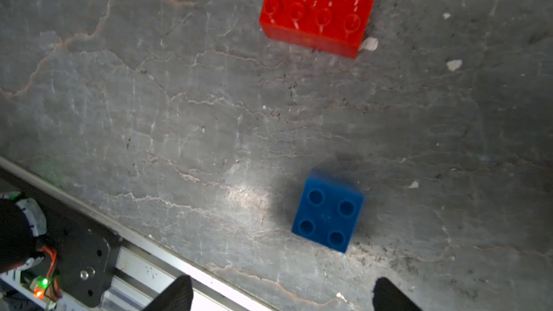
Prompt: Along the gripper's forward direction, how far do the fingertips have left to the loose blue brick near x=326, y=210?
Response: Around 2.8 cm

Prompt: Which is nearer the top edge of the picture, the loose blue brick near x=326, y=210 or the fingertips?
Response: The loose blue brick near x=326, y=210

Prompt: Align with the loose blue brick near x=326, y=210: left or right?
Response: Right

